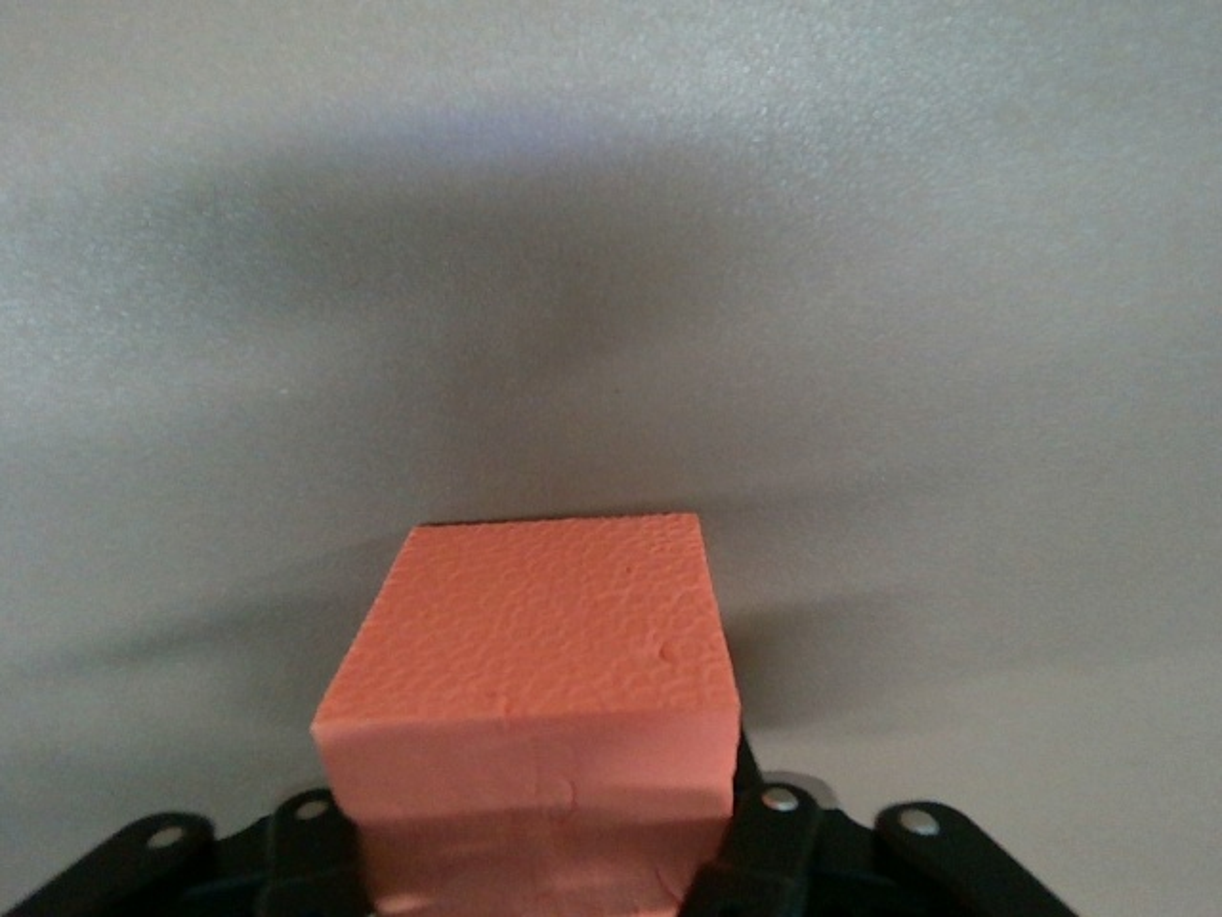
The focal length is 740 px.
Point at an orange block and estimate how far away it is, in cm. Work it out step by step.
Location: (527, 717)
Endpoints: (313, 725), (737, 712)
Apparent size = √((737 - 313)² + (725 - 712)²) = 424 px
Physical size ≈ 5.9 cm
Depth = focal length × physical size / apparent size = 740 × 5.9 / 424 = 10.3 cm
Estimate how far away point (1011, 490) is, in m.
0.15
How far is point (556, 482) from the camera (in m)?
0.15
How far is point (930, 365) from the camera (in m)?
0.14
